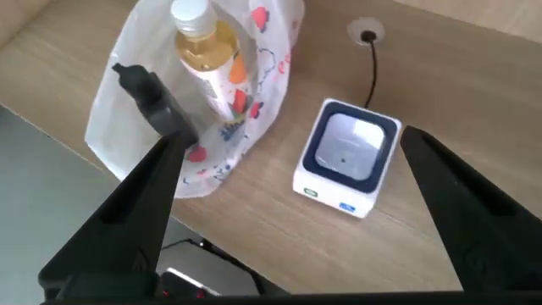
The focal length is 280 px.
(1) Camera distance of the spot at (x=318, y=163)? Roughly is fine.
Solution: About 31 cm from the camera.
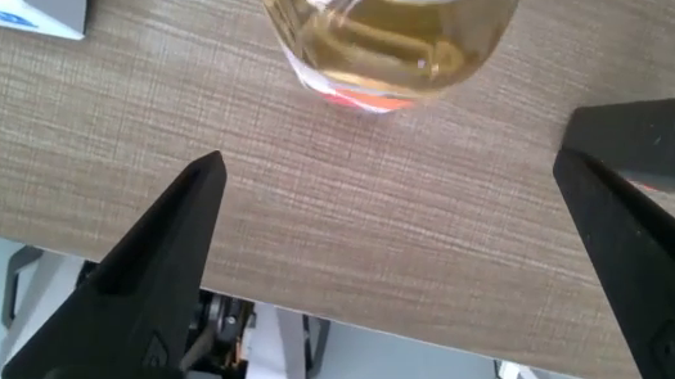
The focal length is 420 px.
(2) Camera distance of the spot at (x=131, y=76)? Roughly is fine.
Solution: About 23 cm from the camera.
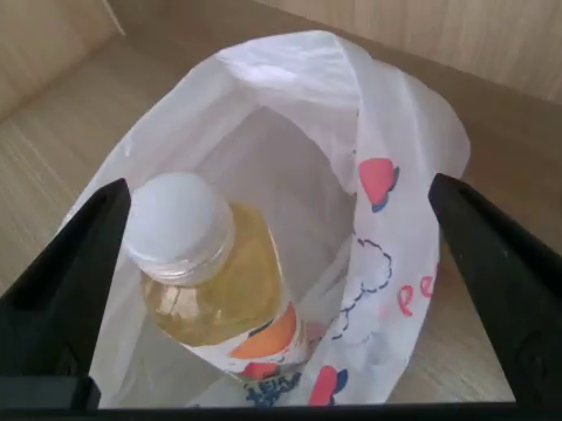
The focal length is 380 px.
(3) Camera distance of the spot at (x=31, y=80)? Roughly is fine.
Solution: About 48 cm from the camera.
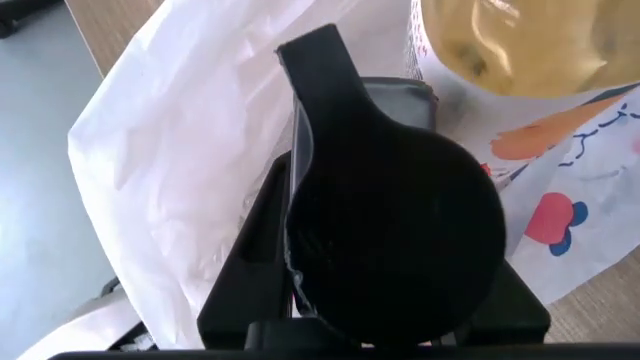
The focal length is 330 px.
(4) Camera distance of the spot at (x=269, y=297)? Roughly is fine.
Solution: About 7 cm from the camera.
